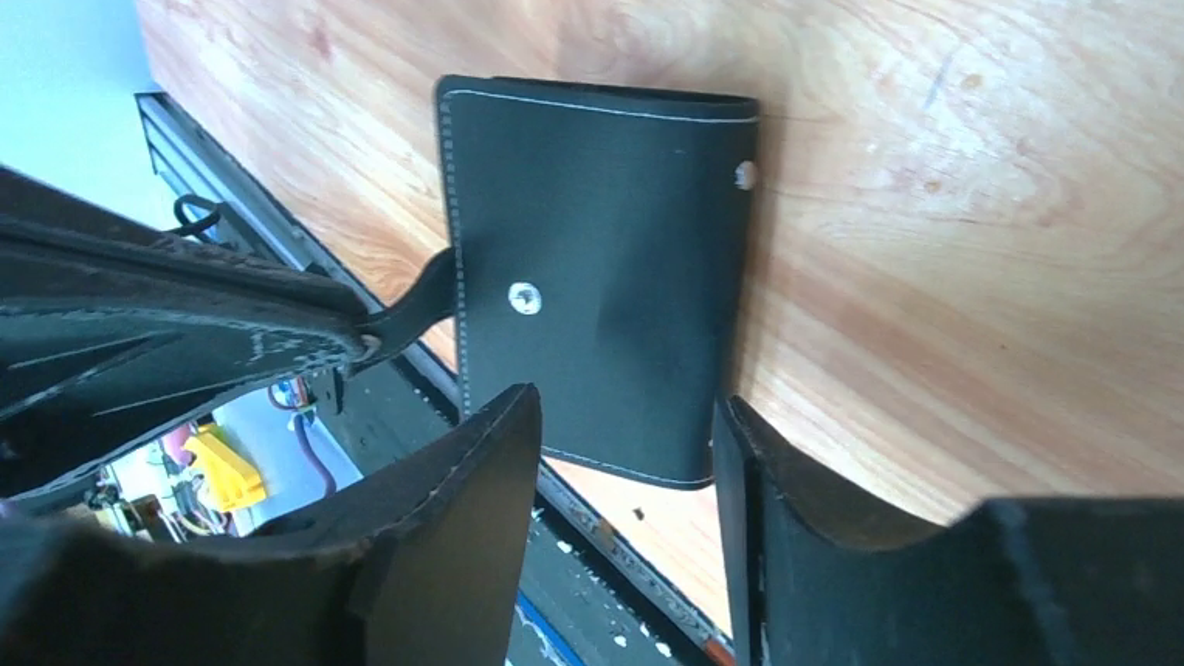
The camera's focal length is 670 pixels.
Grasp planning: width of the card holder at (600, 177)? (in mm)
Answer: It measures about 73mm.
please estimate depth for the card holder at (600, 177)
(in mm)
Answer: Looks like 150mm.
